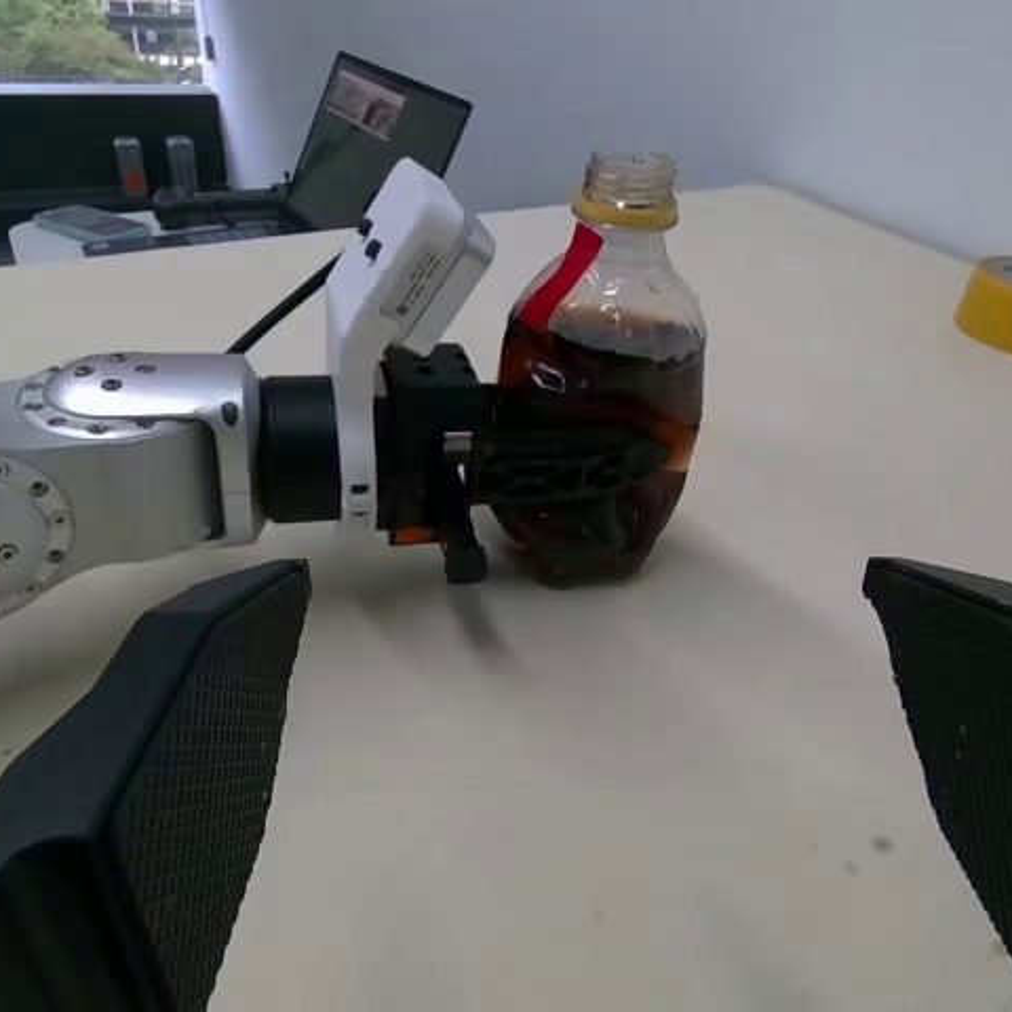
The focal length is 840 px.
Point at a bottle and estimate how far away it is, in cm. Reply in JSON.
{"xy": [606, 336], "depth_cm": 25.8}
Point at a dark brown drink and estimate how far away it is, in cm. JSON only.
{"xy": [601, 538], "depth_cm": 29.2}
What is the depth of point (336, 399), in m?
0.233
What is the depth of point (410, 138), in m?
0.825
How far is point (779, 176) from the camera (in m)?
0.768
